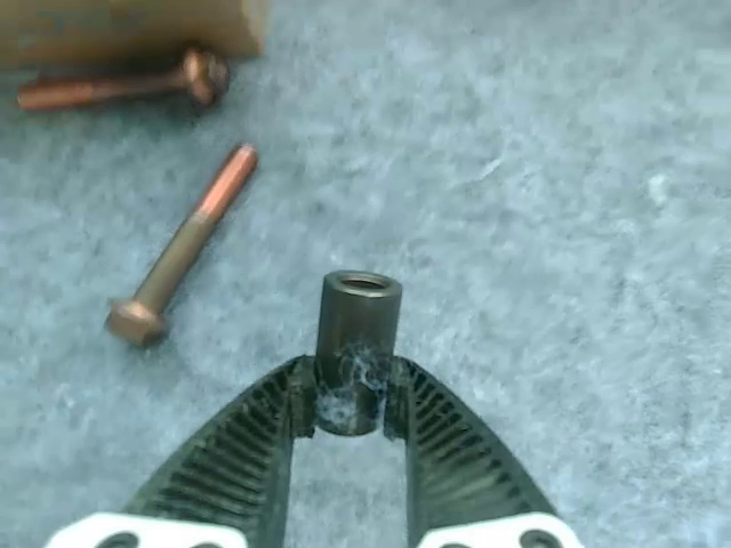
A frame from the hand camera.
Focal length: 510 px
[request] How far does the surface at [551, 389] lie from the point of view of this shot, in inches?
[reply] 6.4 inches
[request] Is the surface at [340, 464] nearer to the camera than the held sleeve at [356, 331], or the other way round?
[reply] the held sleeve at [356, 331]
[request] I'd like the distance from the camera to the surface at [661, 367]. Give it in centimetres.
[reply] 16.2 centimetres
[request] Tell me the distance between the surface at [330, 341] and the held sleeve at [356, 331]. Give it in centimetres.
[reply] 0.6 centimetres
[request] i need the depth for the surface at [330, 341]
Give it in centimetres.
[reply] 11.0 centimetres
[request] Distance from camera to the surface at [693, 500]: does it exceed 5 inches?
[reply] yes
